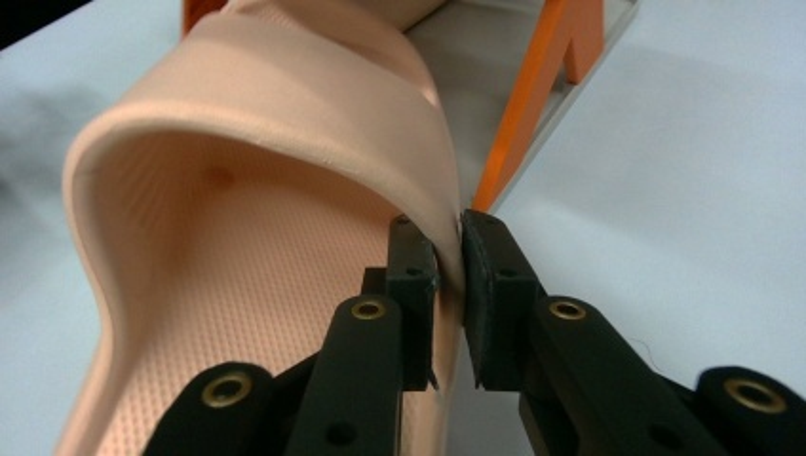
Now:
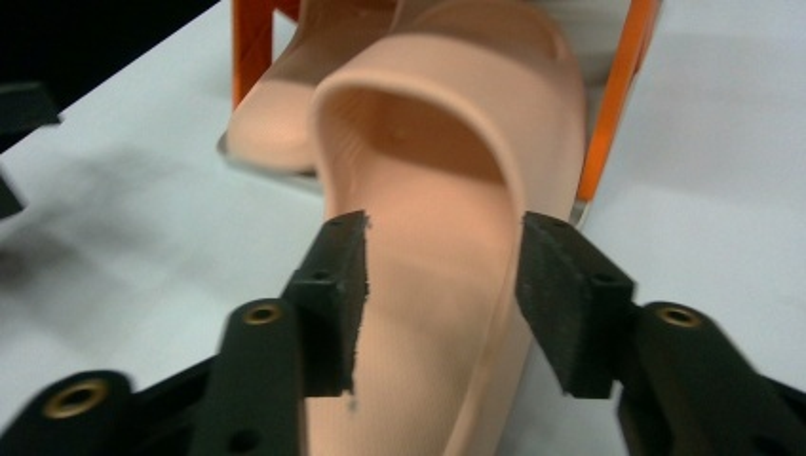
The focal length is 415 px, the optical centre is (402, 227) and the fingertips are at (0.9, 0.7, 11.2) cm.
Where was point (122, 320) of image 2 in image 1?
[36, 260]
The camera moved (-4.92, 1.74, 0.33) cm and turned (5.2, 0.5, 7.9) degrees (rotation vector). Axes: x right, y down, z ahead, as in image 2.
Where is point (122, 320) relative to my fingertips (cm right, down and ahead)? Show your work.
Match in image 1: (36, 260)
Lens distortion: small
With the camera's turn undone = (36, 260) rotated by (-5.2, -0.5, -7.9) degrees = (34, 350)
Parallax in x = 34 - 122 = -88 px
Pixels from centre = 34 - 402 = -368 px
Depth = (focal length · move right - pixels from centre · move ahead) / parallax = (415 · (-4.92) - (-368) · 0.33) / (-88) = (-2041.8 - (-121.44)) / (-88) = -1920.36 / (-88) = 21.8 cm
Right of the camera ≈ -14.9 cm
Down from the camera ≈ 4.9 cm
Offset = (right, down, depth) - fingertips = (-14.9, 4.9, 21.8) - (0.9, 0.7, 11.2) = (-15.8, 4.2, 10.6) cm
Between the fingers? no
